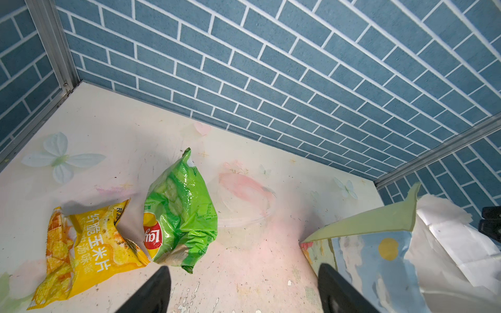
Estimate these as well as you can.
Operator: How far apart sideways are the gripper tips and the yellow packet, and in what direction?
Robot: It comes to 22.6 cm to the left.
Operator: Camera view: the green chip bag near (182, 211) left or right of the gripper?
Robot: Left, judging by the image.
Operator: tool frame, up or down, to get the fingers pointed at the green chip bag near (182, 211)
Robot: You'd move down.
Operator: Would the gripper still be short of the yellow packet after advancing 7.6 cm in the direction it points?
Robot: Yes.
